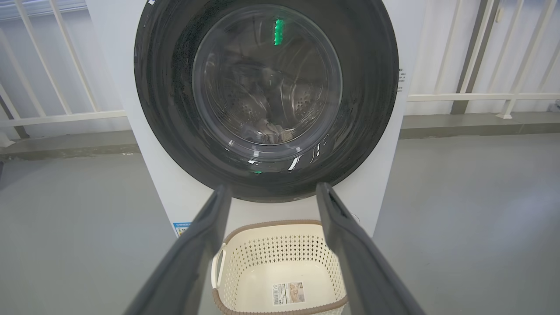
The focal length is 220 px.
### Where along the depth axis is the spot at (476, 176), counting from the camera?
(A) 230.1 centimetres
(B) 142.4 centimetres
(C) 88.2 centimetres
(C) 88.2 centimetres

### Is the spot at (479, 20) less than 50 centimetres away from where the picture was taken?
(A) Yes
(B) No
(B) No

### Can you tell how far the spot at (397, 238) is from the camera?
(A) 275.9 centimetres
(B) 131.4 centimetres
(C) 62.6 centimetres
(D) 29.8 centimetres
(C) 62.6 centimetres

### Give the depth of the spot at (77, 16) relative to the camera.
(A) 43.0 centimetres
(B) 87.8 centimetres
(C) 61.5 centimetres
(B) 87.8 centimetres

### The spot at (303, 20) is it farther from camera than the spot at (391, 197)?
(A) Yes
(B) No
(B) No

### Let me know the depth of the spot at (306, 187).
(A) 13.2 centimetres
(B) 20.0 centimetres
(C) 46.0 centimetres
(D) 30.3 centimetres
(C) 46.0 centimetres

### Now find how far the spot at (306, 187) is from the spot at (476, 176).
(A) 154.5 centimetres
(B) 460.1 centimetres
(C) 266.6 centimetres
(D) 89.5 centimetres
(D) 89.5 centimetres

